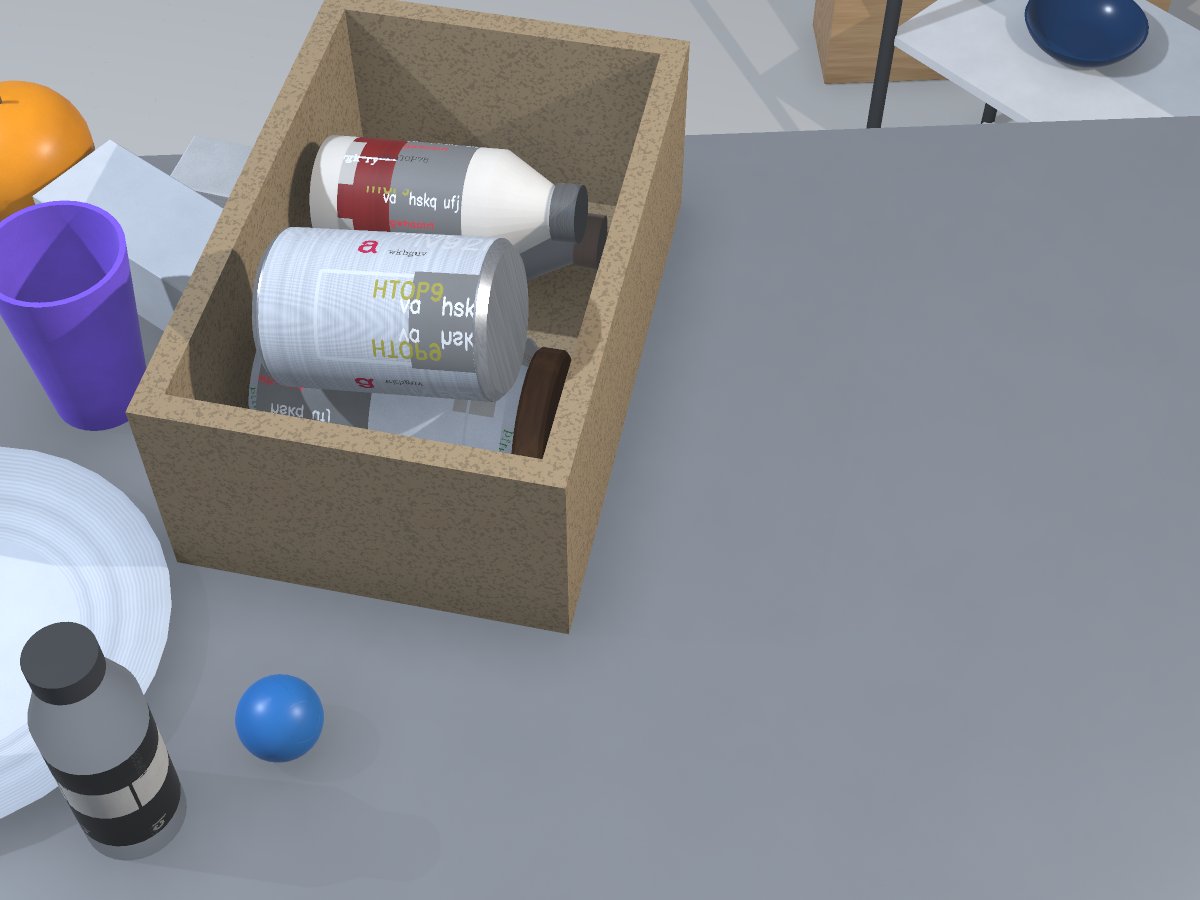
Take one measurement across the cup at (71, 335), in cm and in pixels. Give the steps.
Actual size ≈ 12.2 cm
Opposite edges: (50, 201), (87, 430)
Size in the image = √((87 − 50)² + (430 − 201)²) = 232 px
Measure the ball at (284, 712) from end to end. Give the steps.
Actual size ≈ 3.9 cm
Opposite edges: (248, 749), (310, 687)
Size in the image = √((310 − 248)² + (749 − 687)²) = 88 px
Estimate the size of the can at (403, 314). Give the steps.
Actual size ≈ 12.5 cm
Opposite edges: (252, 306), (527, 321)
Size in the image = √((527 − 252)² + (321 − 306)²) = 275 px
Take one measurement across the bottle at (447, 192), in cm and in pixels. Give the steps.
Actual size ≈ 14.2 cm
Opposite edges: (312, 176), (587, 210)
Size in the image = √((587 − 312)² + (210 − 176)²) = 277 px
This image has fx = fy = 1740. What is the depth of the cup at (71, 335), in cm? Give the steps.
Distance from the camera = focal length × actual size / size in the image = 1740 × 12.2 / 232 = 91.5 cm
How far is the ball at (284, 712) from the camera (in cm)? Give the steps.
Distance from the camera = focal length × actual size / size in the image = 1740 × 3.9 / 88 = 77.1 cm
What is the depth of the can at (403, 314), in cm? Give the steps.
Distance from the camera = focal length × actual size / size in the image = 1740 × 12.5 / 275 = 79.1 cm
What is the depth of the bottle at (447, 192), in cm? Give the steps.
Distance from the camera = focal length × actual size / size in the image = 1740 × 14.2 / 277 = 89.2 cm
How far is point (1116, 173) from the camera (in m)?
1.036
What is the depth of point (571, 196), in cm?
88.2
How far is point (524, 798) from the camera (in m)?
0.791
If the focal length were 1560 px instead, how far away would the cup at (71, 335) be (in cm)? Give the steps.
Distance from the camera = focal length × actual size / size in the image = 1560 × 12.2 / 232 = 82.0 cm
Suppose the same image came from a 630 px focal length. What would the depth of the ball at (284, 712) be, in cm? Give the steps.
Distance from the camera = focal length × actual size / size in the image = 630 × 3.9 / 88 = 27.9 cm
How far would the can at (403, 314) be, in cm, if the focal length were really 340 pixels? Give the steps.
Distance from the camera = focal length × actual size / size in the image = 340 × 12.5 / 275 = 15.5 cm
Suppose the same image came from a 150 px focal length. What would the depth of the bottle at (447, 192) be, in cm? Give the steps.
Distance from the camera = focal length × actual size / size in the image = 150 × 14.2 / 277 = 7.7 cm
